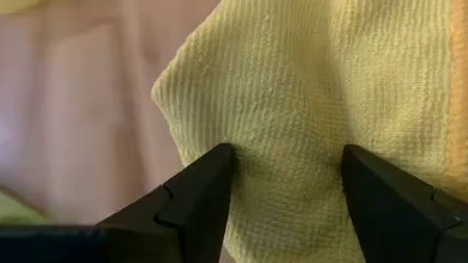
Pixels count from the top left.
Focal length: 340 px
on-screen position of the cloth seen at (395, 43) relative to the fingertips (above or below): above
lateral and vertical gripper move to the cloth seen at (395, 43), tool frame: 3.2 centimetres right and 3.7 centimetres up
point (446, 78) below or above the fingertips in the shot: above
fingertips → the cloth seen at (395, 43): 5.0 centimetres
